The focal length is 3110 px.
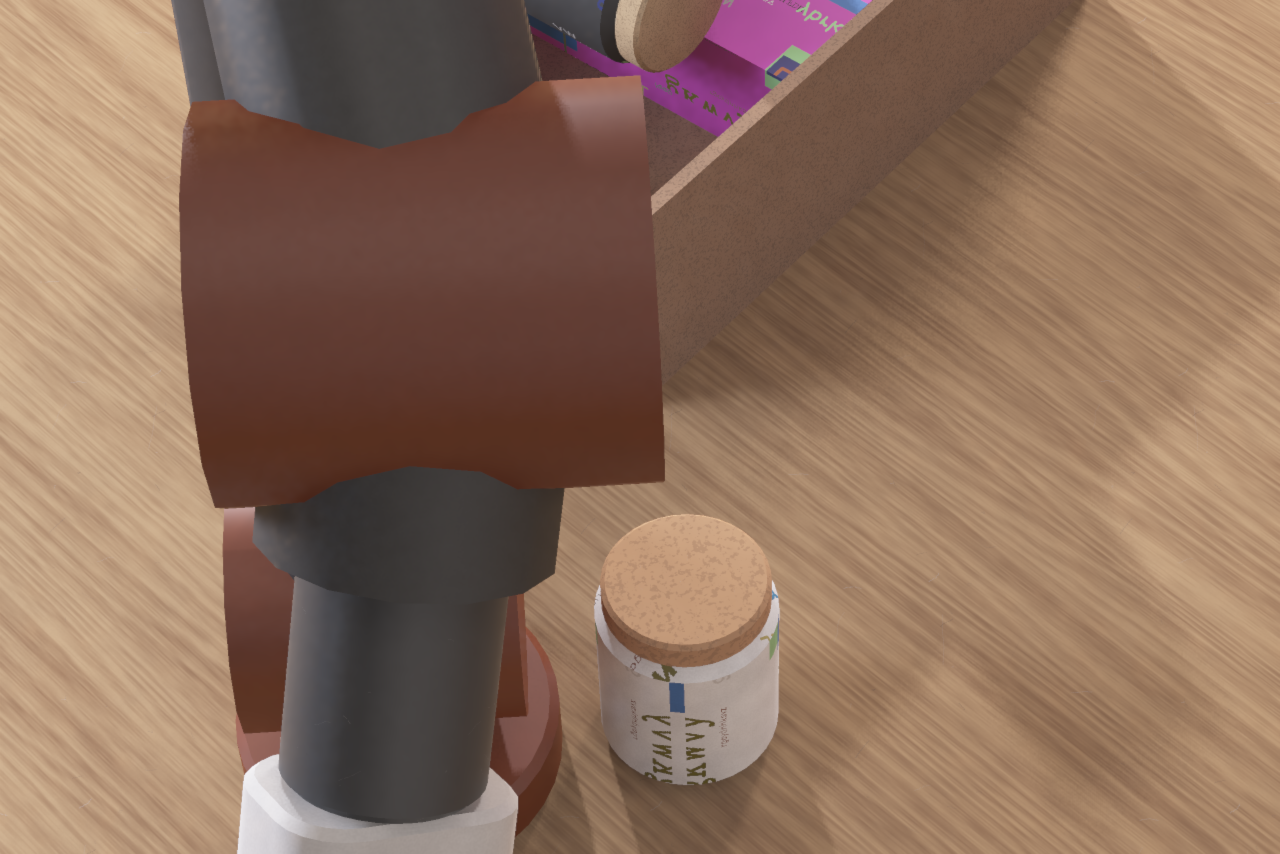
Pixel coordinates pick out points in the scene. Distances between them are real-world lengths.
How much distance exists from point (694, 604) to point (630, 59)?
34.1 cm

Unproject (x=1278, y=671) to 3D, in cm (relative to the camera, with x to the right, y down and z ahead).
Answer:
(28.2, 10.8, 137.3)

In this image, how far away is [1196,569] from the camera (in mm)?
1411

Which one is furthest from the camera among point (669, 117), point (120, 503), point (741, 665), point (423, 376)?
point (669, 117)

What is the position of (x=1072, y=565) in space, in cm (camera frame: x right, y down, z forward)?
(19.7, 6.3, 141.4)

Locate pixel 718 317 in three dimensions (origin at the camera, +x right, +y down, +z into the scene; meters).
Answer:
(0.038, -0.053, 1.503)

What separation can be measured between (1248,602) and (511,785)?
13.72 inches

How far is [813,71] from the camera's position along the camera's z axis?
145.5cm

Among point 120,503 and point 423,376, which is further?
point 120,503

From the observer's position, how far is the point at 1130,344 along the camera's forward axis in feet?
4.920

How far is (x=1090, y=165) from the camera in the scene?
1579 millimetres

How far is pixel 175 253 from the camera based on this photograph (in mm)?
1557

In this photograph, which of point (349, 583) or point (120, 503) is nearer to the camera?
point (349, 583)

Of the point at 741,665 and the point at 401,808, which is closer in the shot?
the point at 401,808

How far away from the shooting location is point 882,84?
1521 mm

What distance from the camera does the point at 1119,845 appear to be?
1.318 metres

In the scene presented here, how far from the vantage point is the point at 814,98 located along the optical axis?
1.470 metres

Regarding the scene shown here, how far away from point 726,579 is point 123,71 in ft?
1.753

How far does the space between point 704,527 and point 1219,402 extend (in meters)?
0.305

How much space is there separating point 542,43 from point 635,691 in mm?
472

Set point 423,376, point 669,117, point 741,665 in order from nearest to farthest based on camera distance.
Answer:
point 423,376
point 741,665
point 669,117

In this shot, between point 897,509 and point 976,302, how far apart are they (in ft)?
0.447

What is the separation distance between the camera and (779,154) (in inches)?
57.86
